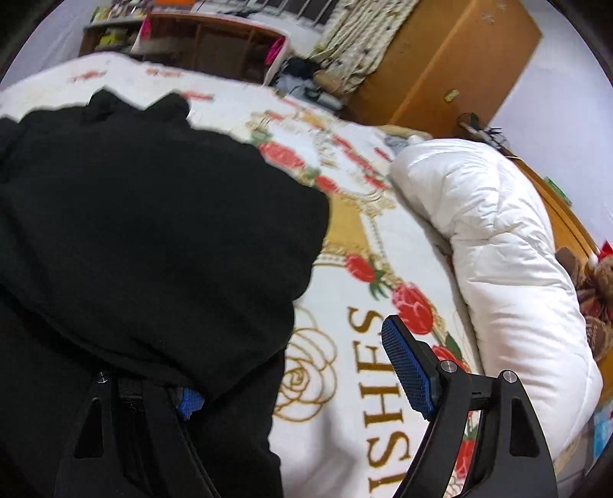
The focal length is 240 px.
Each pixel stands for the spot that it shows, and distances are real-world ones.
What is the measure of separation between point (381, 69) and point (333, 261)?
5.386 feet

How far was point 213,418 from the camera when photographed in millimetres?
104

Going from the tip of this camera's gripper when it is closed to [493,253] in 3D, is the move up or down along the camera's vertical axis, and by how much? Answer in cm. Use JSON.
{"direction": "up", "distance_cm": 4.3}

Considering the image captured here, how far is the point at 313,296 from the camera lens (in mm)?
243

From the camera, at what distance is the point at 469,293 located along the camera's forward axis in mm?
343

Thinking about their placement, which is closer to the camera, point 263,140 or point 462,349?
point 462,349

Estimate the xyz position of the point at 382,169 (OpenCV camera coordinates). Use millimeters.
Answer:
(258, -290, 712)

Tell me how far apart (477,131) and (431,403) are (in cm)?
134.5

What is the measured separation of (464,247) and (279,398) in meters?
0.42

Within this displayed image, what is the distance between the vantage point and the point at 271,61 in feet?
2.64

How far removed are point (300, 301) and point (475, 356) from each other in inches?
13.08

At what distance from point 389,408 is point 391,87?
1477 mm

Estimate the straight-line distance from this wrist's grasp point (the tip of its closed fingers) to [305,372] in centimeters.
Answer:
7.9

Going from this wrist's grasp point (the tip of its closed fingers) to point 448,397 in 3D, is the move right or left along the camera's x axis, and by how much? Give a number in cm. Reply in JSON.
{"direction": "right", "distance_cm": 4.4}

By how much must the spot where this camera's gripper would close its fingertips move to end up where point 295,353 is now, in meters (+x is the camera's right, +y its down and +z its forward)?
(-0.009, 0.046, 0.060)

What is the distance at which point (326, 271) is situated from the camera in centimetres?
27.6

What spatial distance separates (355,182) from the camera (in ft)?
1.63

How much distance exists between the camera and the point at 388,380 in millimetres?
209

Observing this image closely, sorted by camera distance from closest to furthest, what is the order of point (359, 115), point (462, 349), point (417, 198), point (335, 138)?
point (462, 349) < point (417, 198) < point (335, 138) < point (359, 115)

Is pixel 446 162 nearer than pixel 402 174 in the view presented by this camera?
Yes

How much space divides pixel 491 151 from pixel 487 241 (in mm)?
420

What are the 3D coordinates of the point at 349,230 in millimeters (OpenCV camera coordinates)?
(70, -41, 359)

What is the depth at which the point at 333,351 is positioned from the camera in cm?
20.8

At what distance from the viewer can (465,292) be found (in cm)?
35.9

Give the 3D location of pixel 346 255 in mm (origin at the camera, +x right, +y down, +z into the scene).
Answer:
(57, -2, 315)

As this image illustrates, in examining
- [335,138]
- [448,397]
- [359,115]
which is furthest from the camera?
[359,115]

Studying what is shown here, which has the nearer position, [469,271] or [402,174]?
[469,271]
